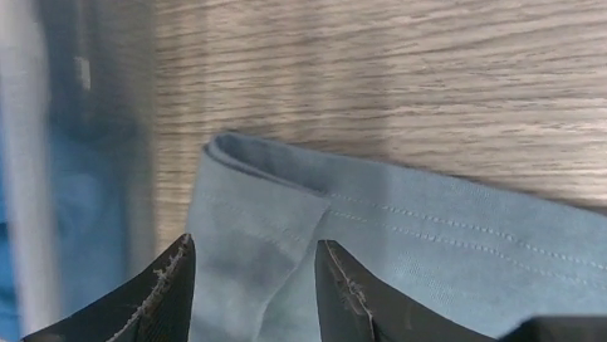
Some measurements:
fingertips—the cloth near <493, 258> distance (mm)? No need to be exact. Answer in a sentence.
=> I estimate 71 mm.
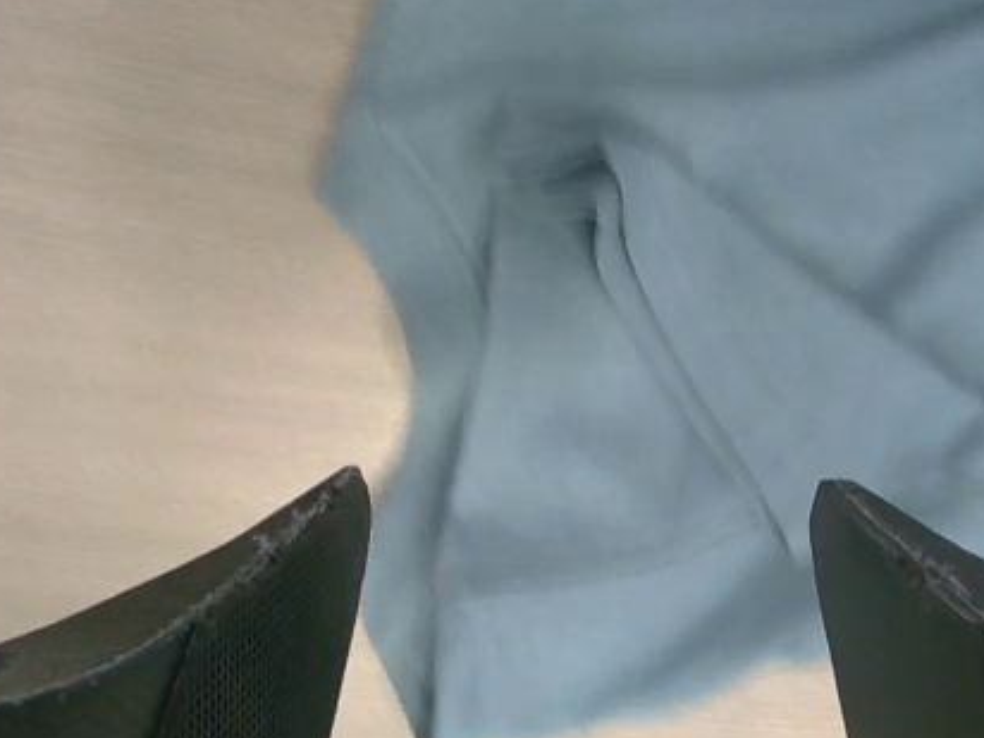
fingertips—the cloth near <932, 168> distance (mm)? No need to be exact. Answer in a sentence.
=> I estimate 237 mm.
